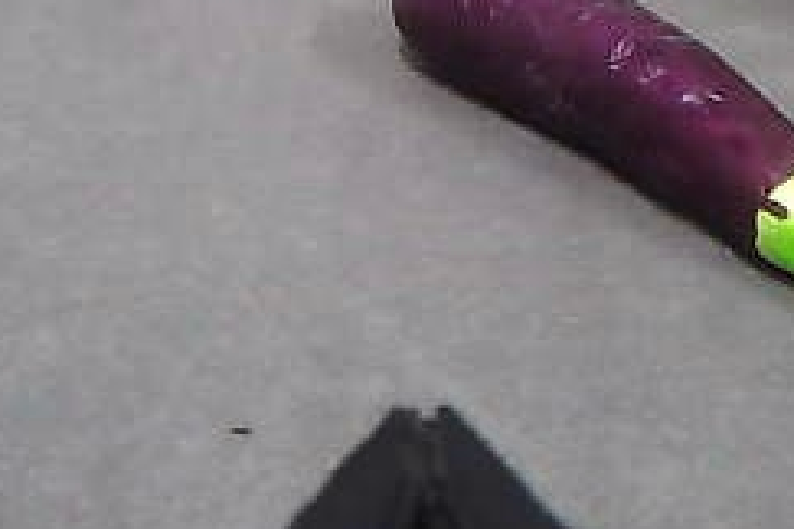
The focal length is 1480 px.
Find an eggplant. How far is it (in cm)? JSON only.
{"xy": [530, 34], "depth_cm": 38.2}
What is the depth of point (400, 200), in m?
0.372
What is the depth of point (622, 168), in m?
0.374
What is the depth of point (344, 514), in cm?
10.7
